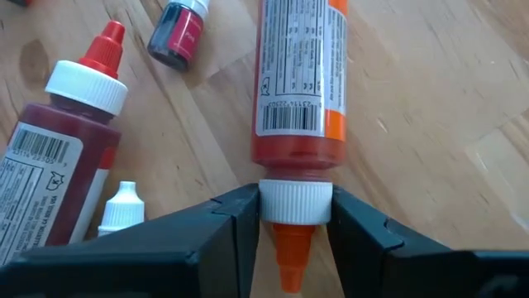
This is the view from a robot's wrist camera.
Of the dark red bottle @ column 50, row 157 and the orange-tipped red bottle @ column 298, row 83, the object with the smaller distance to the gripper's fingertips is the orange-tipped red bottle.
Gripper direction (vertical, image) to get closer to the tiny vial @ column 178, row 30: up.
The dark red bottle @ column 50, row 157 is placed, relative to the tiny vial @ column 178, row 30, to the left in this shot.
